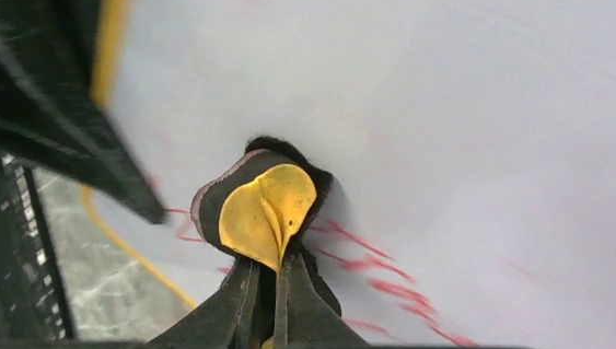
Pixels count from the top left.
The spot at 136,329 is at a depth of 34 centimetres.
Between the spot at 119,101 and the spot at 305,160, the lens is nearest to the spot at 305,160.
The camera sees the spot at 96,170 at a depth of 20 centimetres.
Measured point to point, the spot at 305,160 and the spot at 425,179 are 4 centimetres apart.
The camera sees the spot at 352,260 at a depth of 16 centimetres.
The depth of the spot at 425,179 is 12 centimetres.
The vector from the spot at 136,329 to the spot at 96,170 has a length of 18 centimetres.
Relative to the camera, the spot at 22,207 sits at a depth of 36 centimetres.
